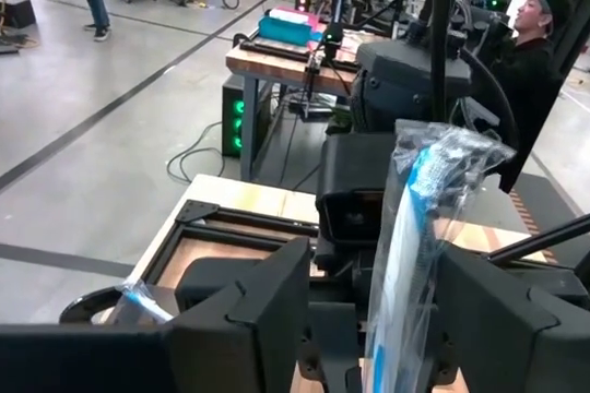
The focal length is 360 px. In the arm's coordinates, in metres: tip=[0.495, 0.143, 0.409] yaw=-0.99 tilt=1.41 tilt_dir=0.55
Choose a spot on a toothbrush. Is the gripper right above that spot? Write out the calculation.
Toothbrush: at (411, 218)
Going straight down, the gripper lands at: (374, 261)
Offset right in the picture ≈ 0.006 m
Offset up in the picture ≈ -0.006 m (as if seen from straight overhead; perspective puts the point's pixel above the landing spot)
Picture right, in the arm's axes = (cos(yaw), sin(yaw)) = (cos(-0.99), sin(-0.99)) = (0.549, -0.836)
Picture up, in the arm's axes = (-sin(yaw), cos(yaw)) = (0.836, 0.549)
Move = offset right * picture right + offset up * picture up = 0.006 * (0.549, -0.836) + (-0.006) * (0.836, 0.549) = (-0.002, -0.008) m
Goal = tip + move = (0.495, 0.143) + (-0.002, -0.008) = (0.493, 0.135) m
Distance to move = sqrt((-0.002)^2 + (-0.008)^2) = 0.008 m
Lined up (within 0.02 m)? 0.008 < 0.02, so yes
